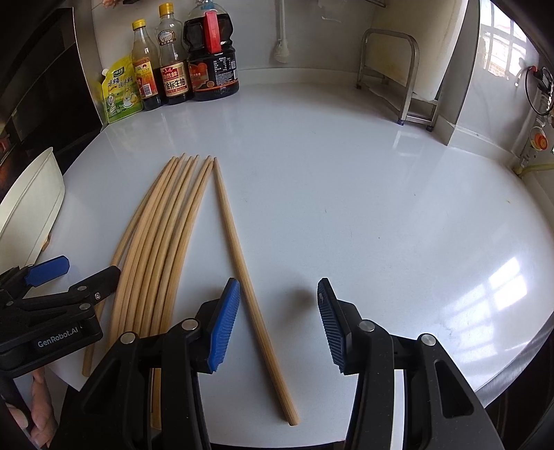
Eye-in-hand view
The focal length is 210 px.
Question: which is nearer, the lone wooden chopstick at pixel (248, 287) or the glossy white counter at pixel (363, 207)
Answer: the lone wooden chopstick

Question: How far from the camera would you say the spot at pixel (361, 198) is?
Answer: 7.1 in

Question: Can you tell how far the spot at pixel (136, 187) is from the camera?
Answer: 7.9 in

